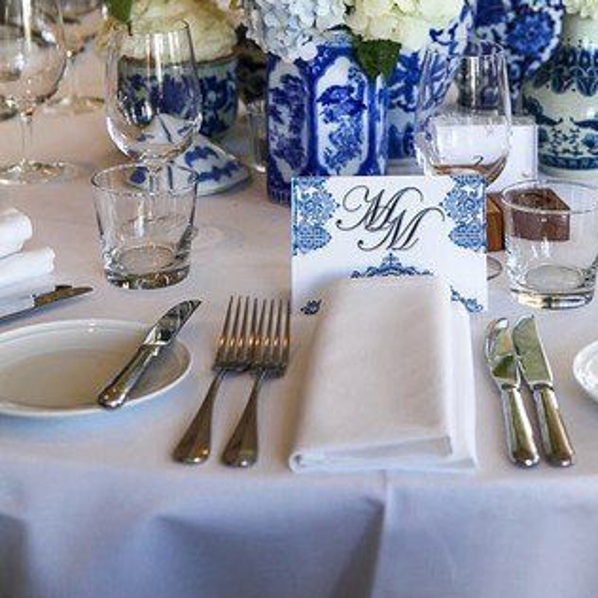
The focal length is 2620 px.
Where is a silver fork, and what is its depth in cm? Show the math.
Pixel: (260, 369)
Endpoints: (237, 464), (281, 299)
Apparent size = √((281 − 237)² + (464 − 299)²) = 171 px
Real size ≈ 12.7 cm
Depth = focal length × real size / apparent size = 2620 × 12.7 / 171 = 194.6 cm
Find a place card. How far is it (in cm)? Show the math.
Pixel: (388, 233)
Endpoints: (292, 235), (485, 233)
Apparent size = √((485 − 292)² + (235 − 233)²) = 193 px
Real size ≈ 15.0 cm
Depth = focal length × real size / apparent size = 2620 × 15.0 / 193 = 203.6 cm
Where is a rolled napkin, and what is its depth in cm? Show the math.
Pixel: (388, 381)
Endpoints: (368, 468), (413, 277)
Apparent size = √((413 − 368)² + (468 − 277)²) = 196 px
Real size ≈ 13.9 cm
Depth = focal length × real size / apparent size = 2620 × 13.9 / 196 = 185.8 cm
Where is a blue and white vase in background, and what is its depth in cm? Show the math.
Pixel: (324, 118)
Endpoints: (286, 201), (349, 36)
Apparent size = √((349 − 286)² + (201 − 36)²) = 177 px
Real size ≈ 15.0 cm
Depth = focal length × real size / apparent size = 2620 × 15.0 / 177 = 222.0 cm
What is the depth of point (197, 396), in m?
1.885
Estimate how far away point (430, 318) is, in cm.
191.5
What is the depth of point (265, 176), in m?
2.319
